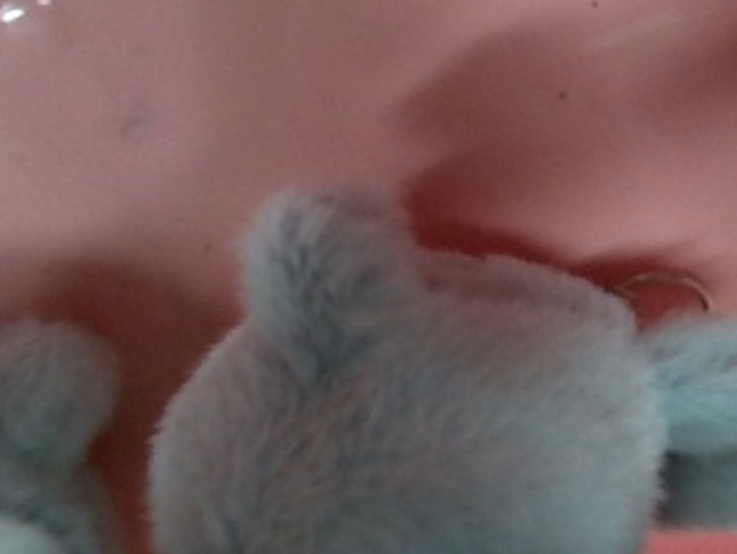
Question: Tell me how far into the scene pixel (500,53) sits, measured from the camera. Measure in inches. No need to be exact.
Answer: 6 in

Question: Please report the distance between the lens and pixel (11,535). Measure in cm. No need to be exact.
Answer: 16 cm

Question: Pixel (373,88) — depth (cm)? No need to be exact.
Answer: 15 cm

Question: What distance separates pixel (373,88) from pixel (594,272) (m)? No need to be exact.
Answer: 0.05 m

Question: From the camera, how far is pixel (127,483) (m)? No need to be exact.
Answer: 0.19 m

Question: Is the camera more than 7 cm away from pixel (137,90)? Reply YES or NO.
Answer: YES

